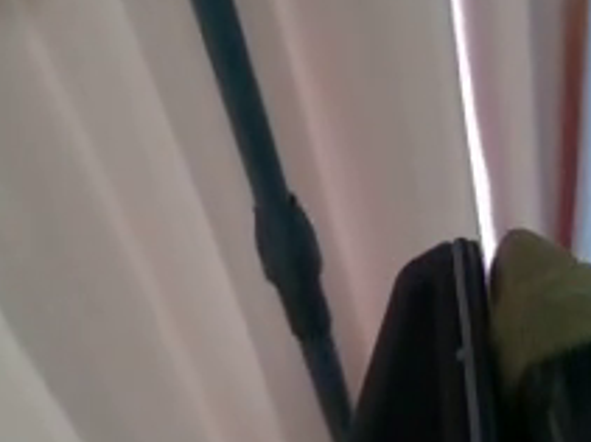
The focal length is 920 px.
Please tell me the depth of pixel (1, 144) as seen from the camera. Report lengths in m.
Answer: approx. 0.682 m
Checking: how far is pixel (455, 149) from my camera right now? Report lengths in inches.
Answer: approx. 28.0 in
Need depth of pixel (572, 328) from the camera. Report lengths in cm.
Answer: approx. 10.7 cm
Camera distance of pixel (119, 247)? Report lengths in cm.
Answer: approx. 79.0 cm
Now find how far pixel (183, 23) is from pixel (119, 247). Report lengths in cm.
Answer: approx. 23.2 cm
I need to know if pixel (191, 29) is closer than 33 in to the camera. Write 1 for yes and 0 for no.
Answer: 1
